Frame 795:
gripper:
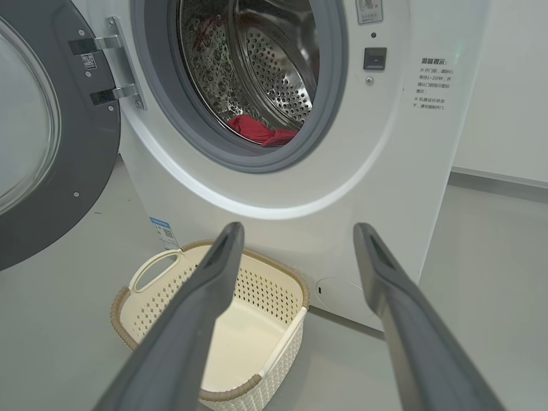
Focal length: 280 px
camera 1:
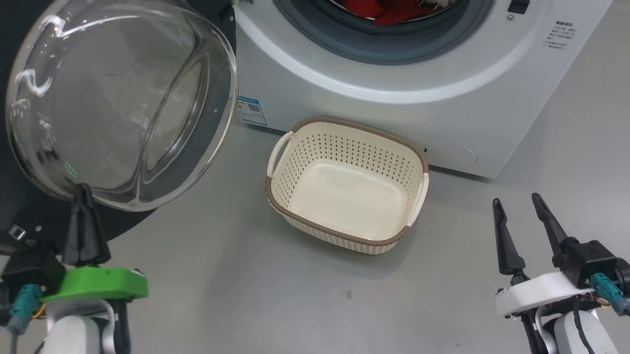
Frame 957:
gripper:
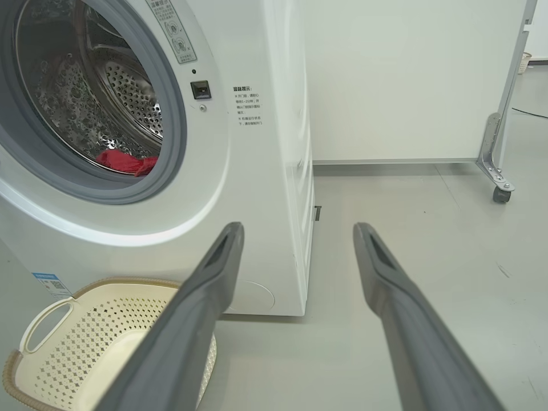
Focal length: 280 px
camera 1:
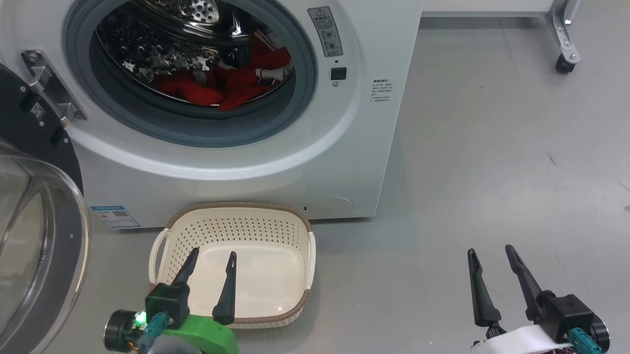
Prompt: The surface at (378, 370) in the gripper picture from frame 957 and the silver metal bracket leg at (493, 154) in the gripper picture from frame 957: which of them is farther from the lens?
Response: silver metal bracket leg at (493, 154) in the gripper picture from frame 957

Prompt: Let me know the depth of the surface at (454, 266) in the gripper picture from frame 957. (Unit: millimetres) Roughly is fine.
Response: 613

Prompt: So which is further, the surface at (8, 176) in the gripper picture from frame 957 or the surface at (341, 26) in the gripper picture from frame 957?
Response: surface at (341, 26) in the gripper picture from frame 957

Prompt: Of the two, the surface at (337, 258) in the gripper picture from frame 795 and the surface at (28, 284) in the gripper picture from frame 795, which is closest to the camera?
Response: surface at (337, 258) in the gripper picture from frame 795

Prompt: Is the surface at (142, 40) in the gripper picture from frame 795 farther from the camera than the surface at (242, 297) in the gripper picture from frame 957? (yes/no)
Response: No

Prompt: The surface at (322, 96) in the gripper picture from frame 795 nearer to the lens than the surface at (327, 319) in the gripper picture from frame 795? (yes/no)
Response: Yes

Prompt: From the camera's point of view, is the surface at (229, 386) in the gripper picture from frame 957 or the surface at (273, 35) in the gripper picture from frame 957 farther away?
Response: surface at (229, 386) in the gripper picture from frame 957

